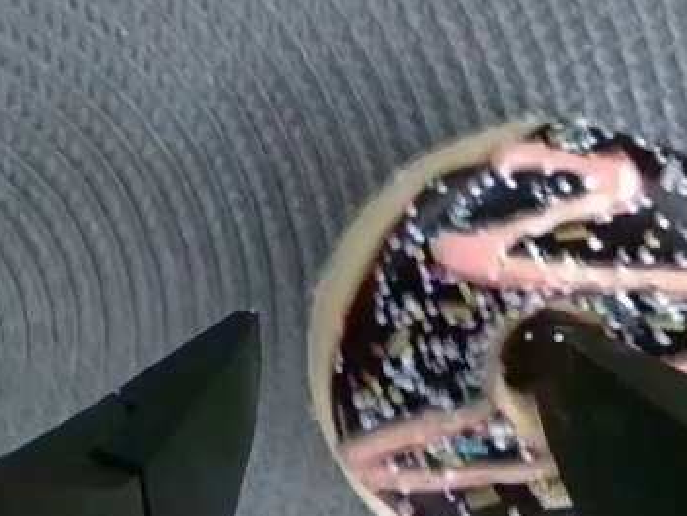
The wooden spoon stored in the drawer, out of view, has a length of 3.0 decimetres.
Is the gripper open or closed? The gripper is open.
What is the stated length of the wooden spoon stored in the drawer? 3.0 decimetres
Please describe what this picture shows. The picture shows a donut with dark icing, pink stripes and sprinkles on a grey, ridged woven surface, with the dark jaws of a gripper at the lower edge.
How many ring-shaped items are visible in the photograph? There is one ring-shaped item visible.
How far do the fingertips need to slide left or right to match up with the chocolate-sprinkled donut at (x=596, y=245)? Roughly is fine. right: 3 cm
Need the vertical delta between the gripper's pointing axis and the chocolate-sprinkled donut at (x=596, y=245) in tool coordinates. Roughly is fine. up: 2 cm
